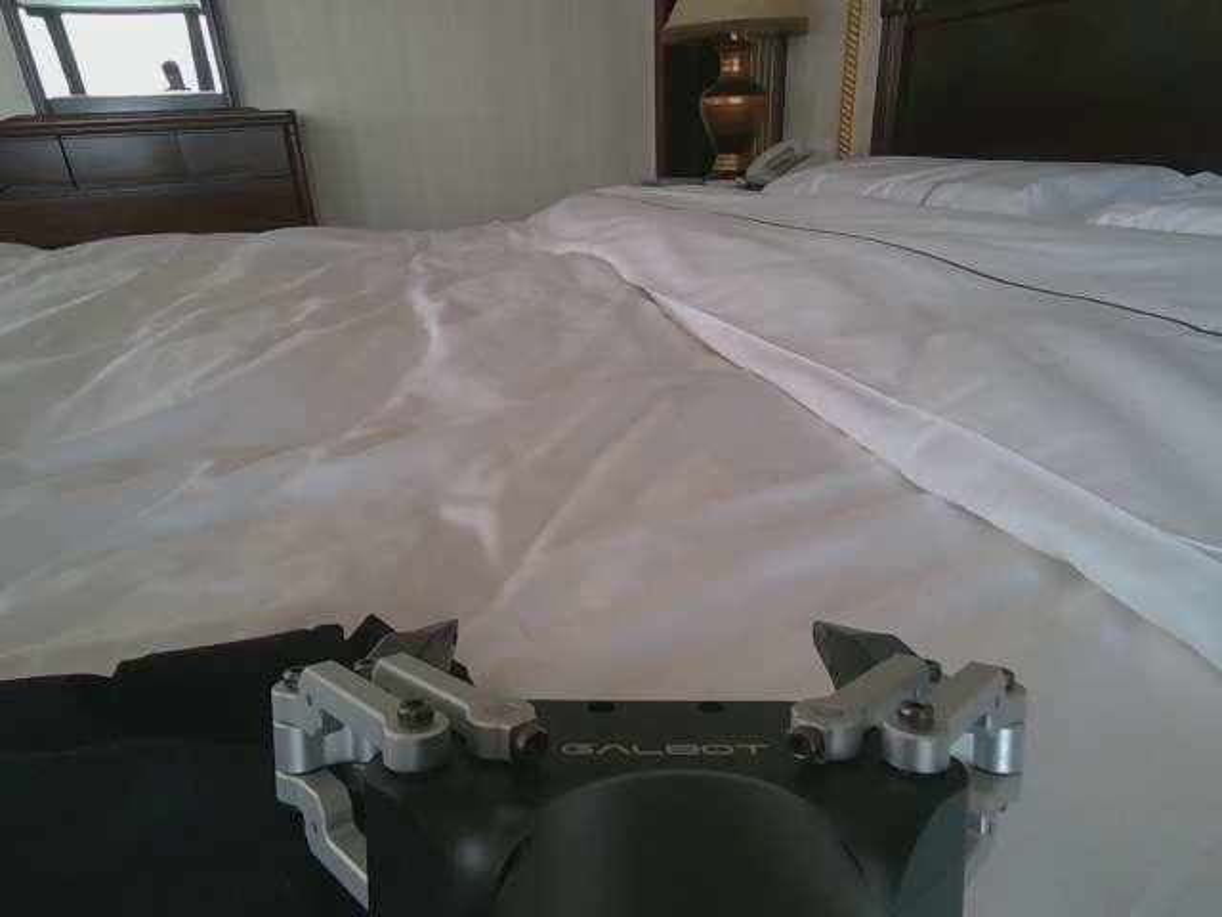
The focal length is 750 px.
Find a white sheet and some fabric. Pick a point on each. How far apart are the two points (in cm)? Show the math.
White sheet: pixel (273, 430), depth ≈ 50.7 cm
Fabric: pixel (1016, 190), depth ≈ 115.6 cm
Offset across the image ≈ 96.1 cm
Depth offset = 115.6 - 50.7 = 64.9 cm
Total distance = √(offset across the image² + depth offset²) = √(96.1² + 64.9²) = 116.0 cm
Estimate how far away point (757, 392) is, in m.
0.51
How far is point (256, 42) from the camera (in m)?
2.89
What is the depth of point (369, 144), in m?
3.15
